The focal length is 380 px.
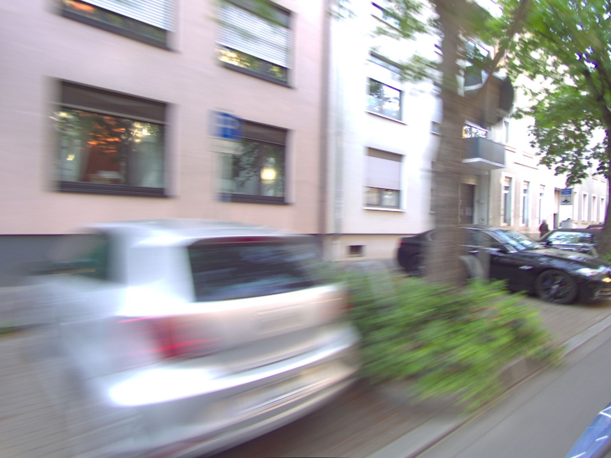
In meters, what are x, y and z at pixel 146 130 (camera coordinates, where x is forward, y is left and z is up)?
(8.31, 3.50, 2.09)

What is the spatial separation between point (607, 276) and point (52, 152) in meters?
10.3

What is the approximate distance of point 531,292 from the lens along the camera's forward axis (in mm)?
7998

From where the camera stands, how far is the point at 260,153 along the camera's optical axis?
31.7 feet

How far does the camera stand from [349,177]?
1154 cm

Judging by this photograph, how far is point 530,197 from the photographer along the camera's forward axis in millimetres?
21258

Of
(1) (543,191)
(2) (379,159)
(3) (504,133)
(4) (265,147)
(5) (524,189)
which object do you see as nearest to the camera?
(4) (265,147)

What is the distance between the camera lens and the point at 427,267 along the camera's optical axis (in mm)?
4165

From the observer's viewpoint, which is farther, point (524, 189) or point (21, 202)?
point (524, 189)

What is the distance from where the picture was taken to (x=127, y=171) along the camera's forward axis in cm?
763

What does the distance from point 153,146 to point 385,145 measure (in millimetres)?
7420

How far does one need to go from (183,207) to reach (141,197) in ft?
2.94

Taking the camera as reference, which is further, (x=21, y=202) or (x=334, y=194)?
(x=334, y=194)

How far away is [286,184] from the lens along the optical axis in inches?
401

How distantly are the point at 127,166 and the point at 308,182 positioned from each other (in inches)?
182

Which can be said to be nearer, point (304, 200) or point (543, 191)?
point (304, 200)

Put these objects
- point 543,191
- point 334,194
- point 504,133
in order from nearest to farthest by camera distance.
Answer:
point 334,194 < point 504,133 < point 543,191

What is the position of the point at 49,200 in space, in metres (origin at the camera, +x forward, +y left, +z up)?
(6.69, 4.50, 0.49)

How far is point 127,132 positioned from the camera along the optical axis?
764cm

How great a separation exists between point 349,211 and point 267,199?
291 centimetres

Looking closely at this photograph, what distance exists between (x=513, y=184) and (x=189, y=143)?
17.6 m

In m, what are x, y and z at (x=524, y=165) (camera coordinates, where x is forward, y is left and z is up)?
(20.26, -11.79, 3.26)

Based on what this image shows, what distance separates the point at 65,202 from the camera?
6.86m
